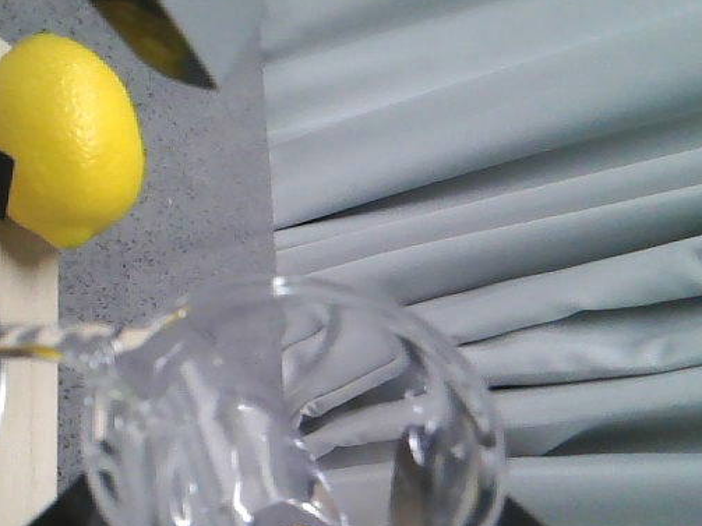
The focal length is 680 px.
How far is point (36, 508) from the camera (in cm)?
28.5
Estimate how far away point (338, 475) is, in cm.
11.4
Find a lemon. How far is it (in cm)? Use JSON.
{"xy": [56, 109], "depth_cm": 26.1}
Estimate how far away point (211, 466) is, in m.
0.108
